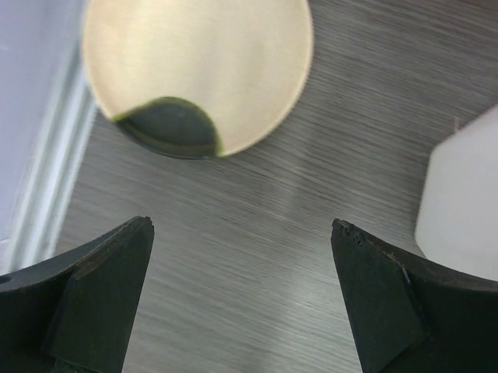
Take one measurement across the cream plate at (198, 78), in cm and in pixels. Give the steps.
Physical size ≈ 14.1 cm
Opposite edges: (89, 79), (306, 79)
Size in pixels = 306 - 89 = 217 px
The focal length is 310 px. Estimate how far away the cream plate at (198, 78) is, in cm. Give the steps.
Depth = focal length * physical size / size in pixels = 310 * 14.1 / 217 = 20.1 cm
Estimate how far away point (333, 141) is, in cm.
21.1
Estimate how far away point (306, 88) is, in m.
0.209
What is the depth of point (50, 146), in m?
0.245
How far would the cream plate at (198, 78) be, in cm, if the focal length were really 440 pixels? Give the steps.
Depth = focal length * physical size / size in pixels = 440 * 14.1 / 217 = 28.6 cm
